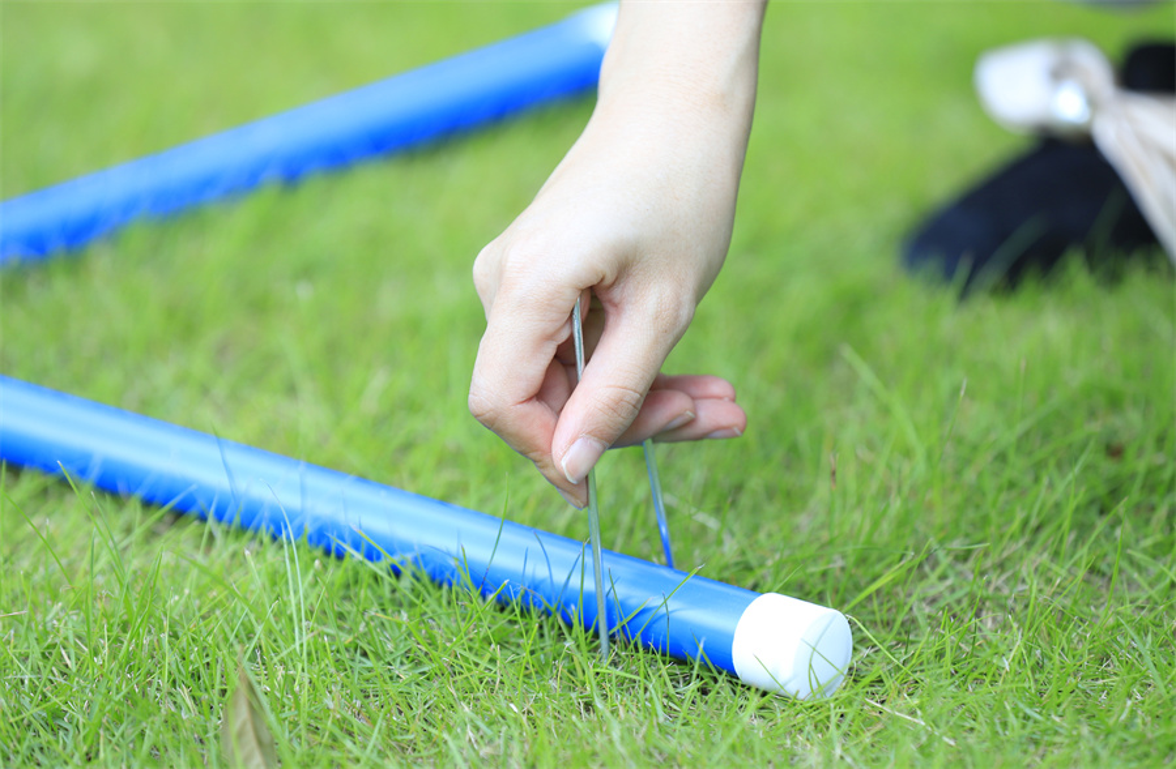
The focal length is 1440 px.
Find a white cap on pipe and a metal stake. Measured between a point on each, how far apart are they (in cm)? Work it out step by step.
White cap on pipe: pixel (792, 646), depth ≈ 47.5 cm
Metal stake: pixel (591, 504), depth ≈ 48.5 cm
Gap across the image ≈ 8.1 cm
Depth gap = 48.5 - 47.5 = 1.0 cm
Total distance = √(gap across the image² + depth gap²) = √(8.1² + 1.0²) = 8.2 cm
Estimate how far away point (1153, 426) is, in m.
0.62
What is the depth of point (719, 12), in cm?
49.1
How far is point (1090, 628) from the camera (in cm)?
51.2
